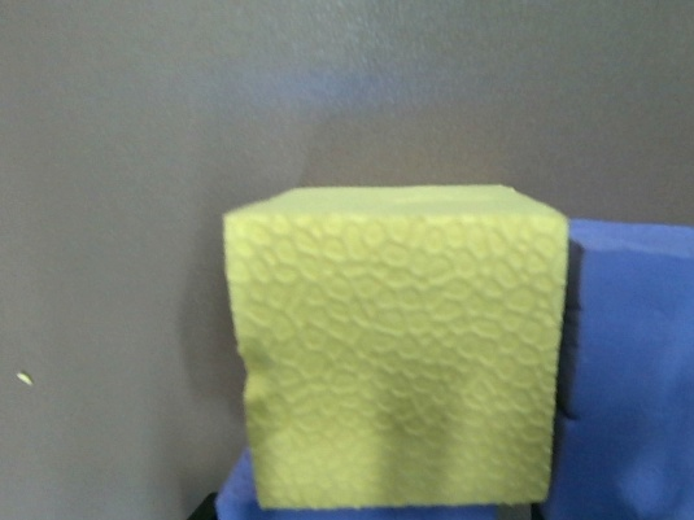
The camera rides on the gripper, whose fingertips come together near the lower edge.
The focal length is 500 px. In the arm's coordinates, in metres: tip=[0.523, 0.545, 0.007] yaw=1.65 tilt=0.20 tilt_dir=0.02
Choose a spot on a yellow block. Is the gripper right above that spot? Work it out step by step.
Yellow block: at (396, 344)
Where the gripper would land: (386, 481)
Error right in the picture ≈ 0.008 m
Error up in the picture ≈ 0.076 m
Picture right, in the arm's axes = (cos(yaw), sin(yaw)) = (cos(1.65), sin(1.65)) = (-0.079, 0.997)
Picture up, in the arm's axes = (-sin(yaw), cos(yaw)) = (-0.997, -0.079)
Move = error right × picture right + error up × picture up = 0.008 × (-0.079, 0.997) + 0.076 × (-0.997, -0.079) = (-0.076, 0.002) m
Goal = tip + move = (0.523, 0.545) + (-0.076, 0.002) = (0.447, 0.547) m
Distance to move = √((-0.076)² + 0.002²) = 0.076 m
Lined up (within 0.02 m)? 0.076 ≥ 0.02, so no
